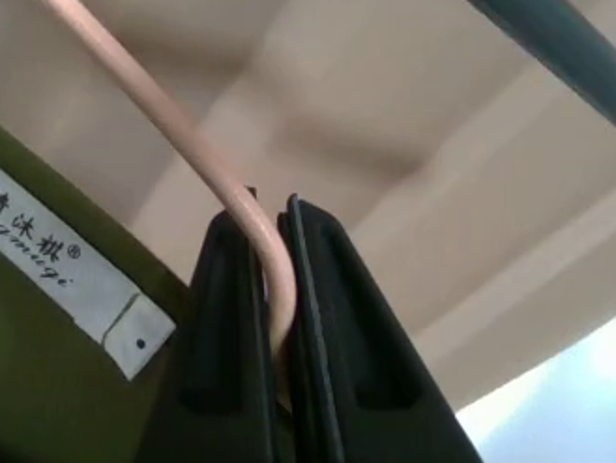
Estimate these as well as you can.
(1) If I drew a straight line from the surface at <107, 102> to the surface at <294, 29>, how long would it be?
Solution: 0.14 meters.
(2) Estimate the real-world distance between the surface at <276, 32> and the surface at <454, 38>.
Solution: 0.15 meters.
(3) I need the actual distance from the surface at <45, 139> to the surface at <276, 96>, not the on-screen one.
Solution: 0.18 meters.
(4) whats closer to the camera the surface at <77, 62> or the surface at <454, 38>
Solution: The surface at <77, 62>.
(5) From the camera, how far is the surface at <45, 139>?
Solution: 0.43 meters.
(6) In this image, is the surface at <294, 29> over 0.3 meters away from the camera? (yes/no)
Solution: Yes.
